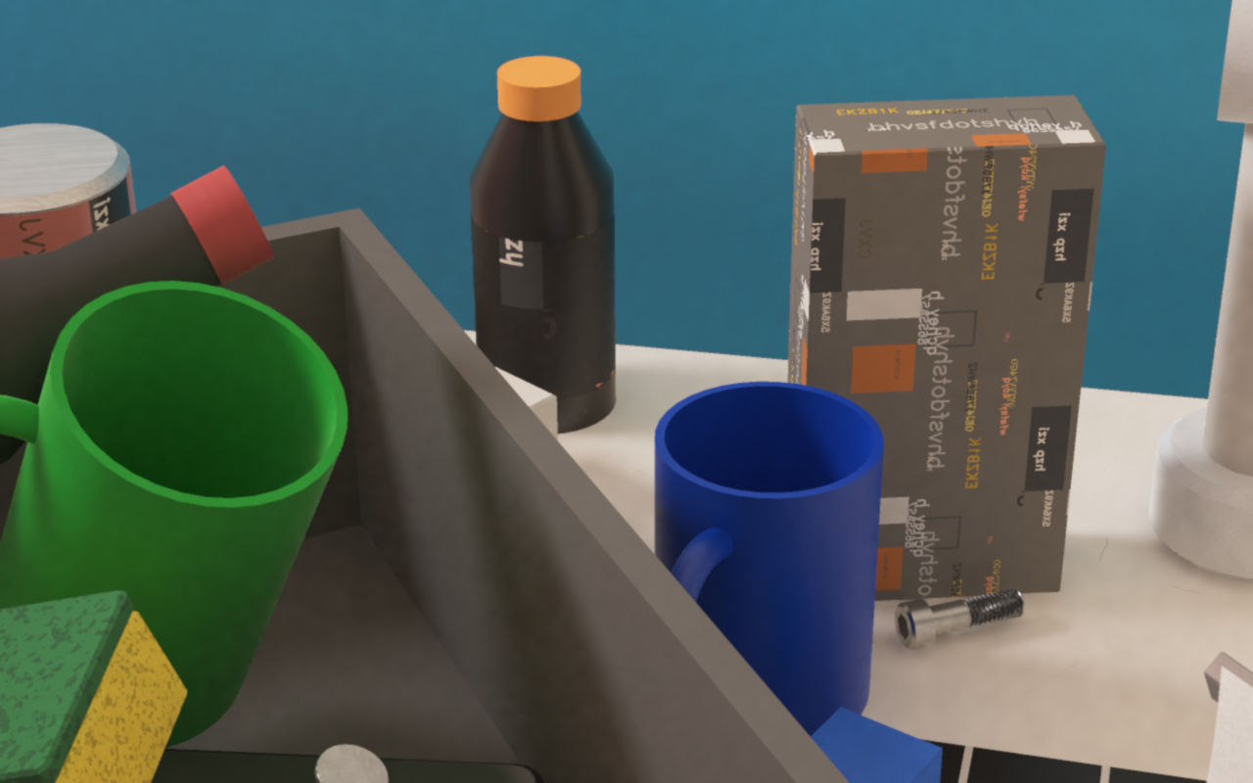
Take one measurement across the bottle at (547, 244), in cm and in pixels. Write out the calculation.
Physical size ≈ 5.2 cm
Edge pixels: (472, 247), (614, 243)
Size in pixels = √((614 - 472)² + (247 - 243)²) = 142 px
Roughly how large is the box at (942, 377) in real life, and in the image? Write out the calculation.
Physical size ≈ 17.0 cm
Edge pixels: (935, 597), (951, 100)
Size in pixels = √((951 - 935)² + (597 - 100)²) = 497 px
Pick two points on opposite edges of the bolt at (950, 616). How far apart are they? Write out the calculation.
Physical size ≈ 4.3 cm
Edge pixels: (895, 628), (1023, 602)
Size in pixels = √((1023 - 895)² + (628 - 602)²) = 131 px
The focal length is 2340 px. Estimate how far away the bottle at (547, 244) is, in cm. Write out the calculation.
Depth = focal length · physical size / size in pixels = 2340 · 5.2 / 142 = 85.7 cm
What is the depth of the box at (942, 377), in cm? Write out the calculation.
Depth = focal length · physical size / size in pixels = 2340 · 17.0 / 497 = 80.0 cm
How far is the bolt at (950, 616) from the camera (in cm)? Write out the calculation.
Depth = focal length · physical size / size in pixels = 2340 · 4.3 / 131 = 76.8 cm
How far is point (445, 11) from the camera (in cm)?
106.3
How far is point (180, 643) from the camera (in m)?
0.63
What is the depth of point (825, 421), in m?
0.73
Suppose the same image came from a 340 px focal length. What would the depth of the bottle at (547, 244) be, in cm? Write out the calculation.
Depth = focal length · physical size / size in pixels = 340 · 5.2 / 142 = 12.5 cm
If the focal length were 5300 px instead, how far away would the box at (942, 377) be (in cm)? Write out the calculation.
Depth = focal length · physical size / size in pixels = 5300 · 17.0 / 497 = 181.3 cm
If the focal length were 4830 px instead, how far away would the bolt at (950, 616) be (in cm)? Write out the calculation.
Depth = focal length · physical size / size in pixels = 4830 · 4.3 / 131 = 158.5 cm
